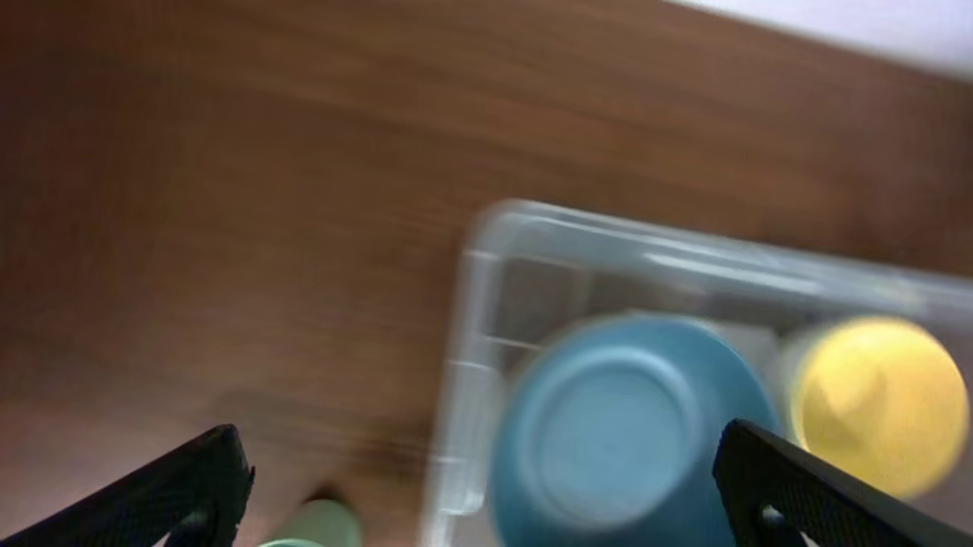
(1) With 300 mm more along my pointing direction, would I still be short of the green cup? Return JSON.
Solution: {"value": false}
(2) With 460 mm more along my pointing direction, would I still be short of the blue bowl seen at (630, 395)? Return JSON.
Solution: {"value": false}
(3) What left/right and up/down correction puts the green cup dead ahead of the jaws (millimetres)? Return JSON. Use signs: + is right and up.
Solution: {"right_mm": -113, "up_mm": -237}
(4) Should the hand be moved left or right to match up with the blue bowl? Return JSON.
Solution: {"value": "right"}
